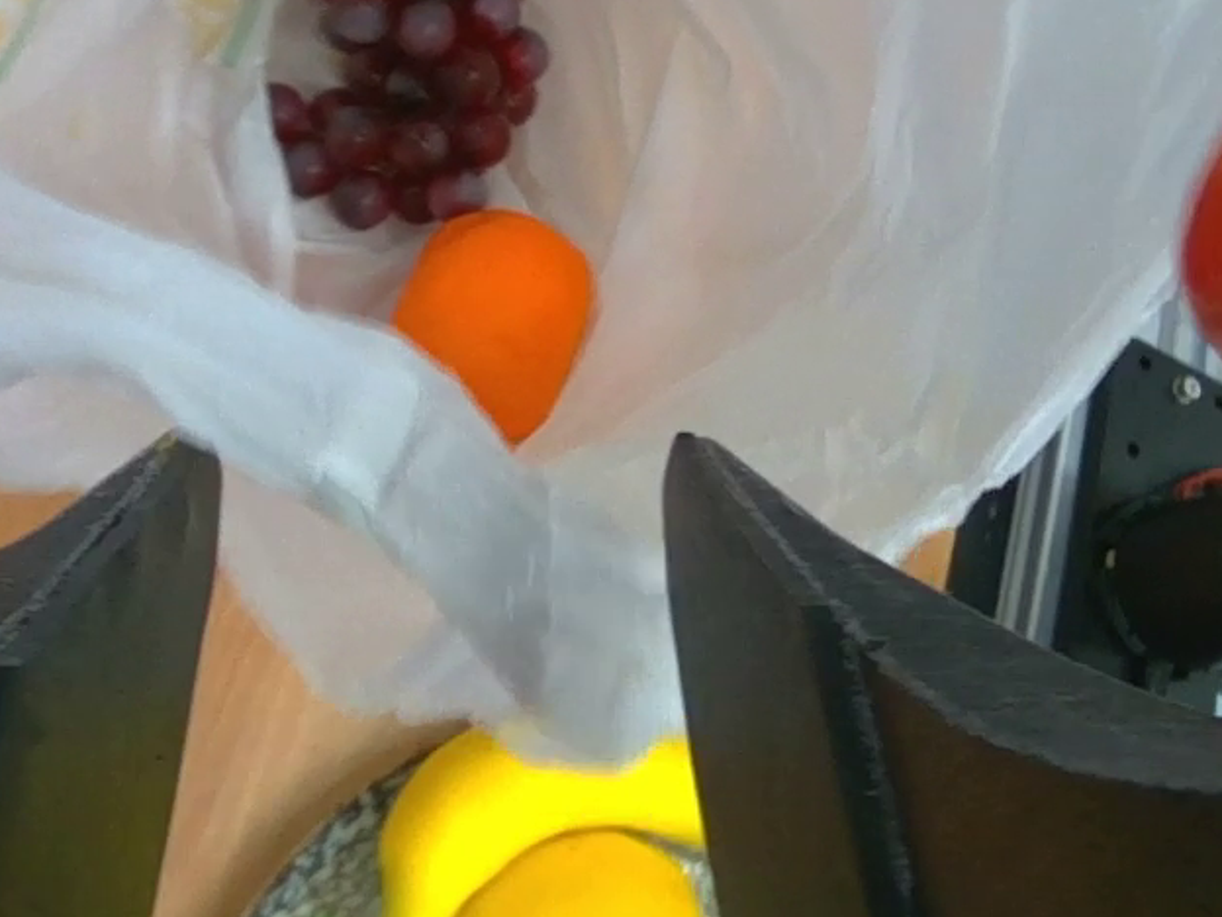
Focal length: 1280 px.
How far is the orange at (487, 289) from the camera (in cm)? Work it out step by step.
Physical size ~ 6.1 cm
Edge pixels: (433, 235), (571, 374)
Size in the image = sqrt((571 - 433)**2 + (374 - 235)**2) = 196 px
Distance from the camera = focal length * physical size / size in the image = 1280 * 6.1 / 196 = 39.8 cm
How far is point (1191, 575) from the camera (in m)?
0.445
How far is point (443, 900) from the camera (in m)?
0.334
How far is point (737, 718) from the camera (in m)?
0.111
